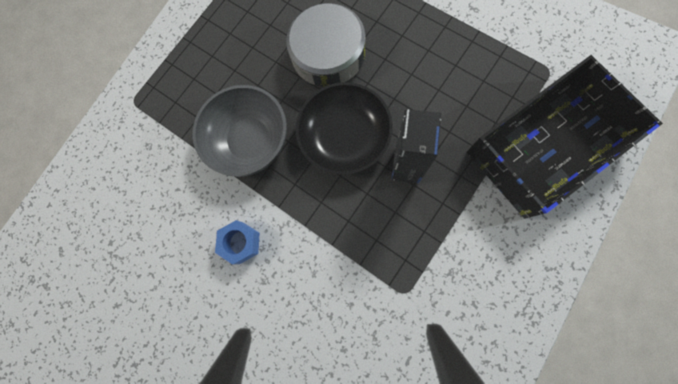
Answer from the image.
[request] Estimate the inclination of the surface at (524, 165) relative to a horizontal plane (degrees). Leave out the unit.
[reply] 0
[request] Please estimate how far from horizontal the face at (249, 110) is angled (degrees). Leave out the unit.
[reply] 32
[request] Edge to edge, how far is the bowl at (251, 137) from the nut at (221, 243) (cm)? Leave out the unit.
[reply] 4
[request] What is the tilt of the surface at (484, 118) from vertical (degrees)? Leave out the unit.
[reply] 90
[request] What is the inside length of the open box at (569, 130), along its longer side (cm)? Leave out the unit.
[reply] 13
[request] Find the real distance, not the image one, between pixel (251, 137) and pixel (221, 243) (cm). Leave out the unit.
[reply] 12
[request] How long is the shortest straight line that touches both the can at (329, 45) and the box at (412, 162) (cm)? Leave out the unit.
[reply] 9
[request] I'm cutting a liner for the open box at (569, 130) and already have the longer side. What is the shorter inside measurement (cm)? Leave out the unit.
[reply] 8
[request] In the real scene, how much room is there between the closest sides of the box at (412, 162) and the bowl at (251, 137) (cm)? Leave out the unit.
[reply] 11
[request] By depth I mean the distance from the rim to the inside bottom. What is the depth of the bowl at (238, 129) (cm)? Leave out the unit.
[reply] 3
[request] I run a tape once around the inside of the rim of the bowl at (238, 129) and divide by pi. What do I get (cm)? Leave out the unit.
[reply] 9
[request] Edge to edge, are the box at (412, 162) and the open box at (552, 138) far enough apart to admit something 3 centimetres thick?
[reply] Yes.
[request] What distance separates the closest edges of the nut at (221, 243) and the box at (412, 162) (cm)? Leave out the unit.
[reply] 15
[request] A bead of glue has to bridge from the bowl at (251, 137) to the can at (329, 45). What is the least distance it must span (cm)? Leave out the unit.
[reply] 4
